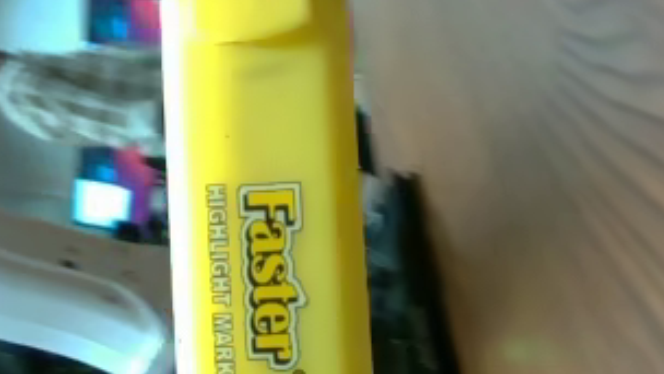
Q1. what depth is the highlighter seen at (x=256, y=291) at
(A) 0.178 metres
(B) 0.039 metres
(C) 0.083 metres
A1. (C)

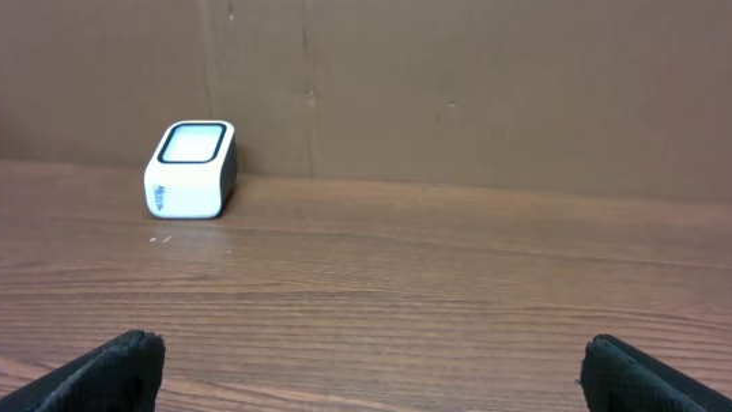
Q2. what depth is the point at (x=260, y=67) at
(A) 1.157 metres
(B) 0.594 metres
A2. (B)

